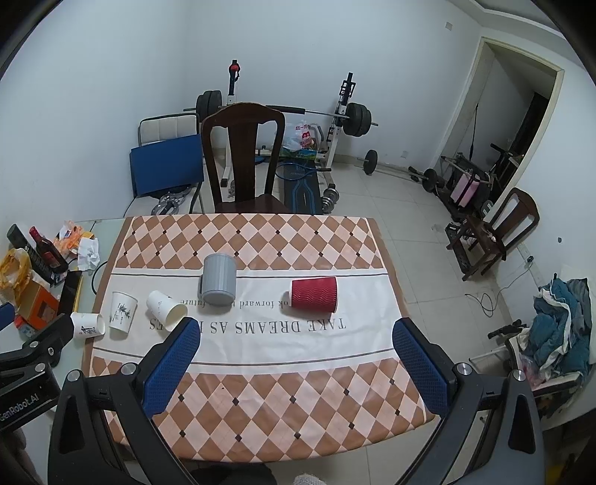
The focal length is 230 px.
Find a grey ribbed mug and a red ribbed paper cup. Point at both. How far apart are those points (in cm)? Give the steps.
Grey ribbed mug: at (218, 280), depth ≈ 47.7 cm
Red ribbed paper cup: at (313, 293), depth ≈ 50.3 cm
Gap across the image ≈ 20.9 cm
Depth gap = 50.3 - 47.7 = 2.6 cm
Distance = sqrt(gap across the image^2 + depth gap^2) = sqrt(20.9^2 + 2.6^2) = 21.1 cm
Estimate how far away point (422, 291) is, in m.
1.526
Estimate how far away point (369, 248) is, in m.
0.705
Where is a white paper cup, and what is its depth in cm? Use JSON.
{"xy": [123, 303], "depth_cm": 41.1}
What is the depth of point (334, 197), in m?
1.894
